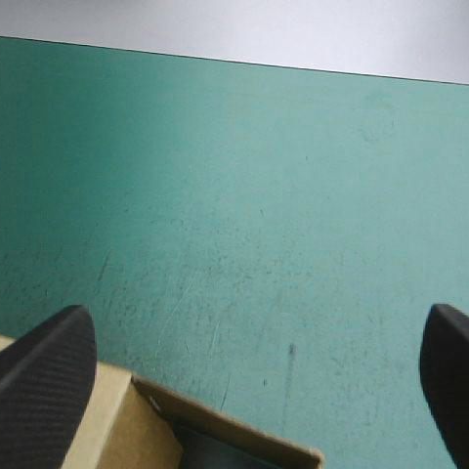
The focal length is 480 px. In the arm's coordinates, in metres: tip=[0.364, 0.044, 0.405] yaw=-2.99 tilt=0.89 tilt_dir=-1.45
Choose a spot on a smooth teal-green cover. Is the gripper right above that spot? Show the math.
Smooth teal-green cover: at (258, 227)
Going straight down, the gripper lands at: (233, 445)
Offset right in the picture: about 0.021 m
Offset up in the picture: about 0.209 m
Picture right, in the arm's axes = (cos(yaw), sin(yaw)) = (cos(-2.99), sin(-2.99)) = (-0.989, -0.151)
Picture up, in the arm's axes = (-sin(yaw), cos(yaw)) = (0.151, -0.989)
Move = offset right * picture right + offset up * picture up = 0.021 * (-0.989, -0.151) + 0.209 * (0.151, -0.989) = (0.011, -0.210) m
Target = tip + move = (0.364, 0.044) + (0.011, -0.210) = (0.375, -0.166) m
Distance to move = sqrt(0.011^2 + (-0.210)^2) = 0.210 m
Lined up (within 0.02 m)? 0.210 >= 0.02, so no
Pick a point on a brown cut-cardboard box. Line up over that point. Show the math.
Brown cut-cardboard box: at (132, 412)
Going straight down, the gripper lands at: (233, 445)
Offset right in the picture: about -0.057 m
Offset up in the picture: about 0.005 m
Picture right, in the arm's axes = (cos(yaw), sin(yaw)) = (cos(-2.99), sin(-2.99)) = (-0.989, -0.151)
Picture up, in the arm's axes = (-sin(yaw), cos(yaw)) = (0.151, -0.989)
Move = offset right * picture right + offset up * picture up = -0.057 * (-0.989, -0.151) + 0.005 * (0.151, -0.989) = (0.057, 0.004) m
Target = tip + move = (0.364, 0.044) + (0.057, 0.004) = (0.421, 0.048) m
Distance to move = sqrt(0.057^2 + 0.004^2) = 0.057 m
Lined up already (within 0.02 m)? 0.057 >= 0.02, so no
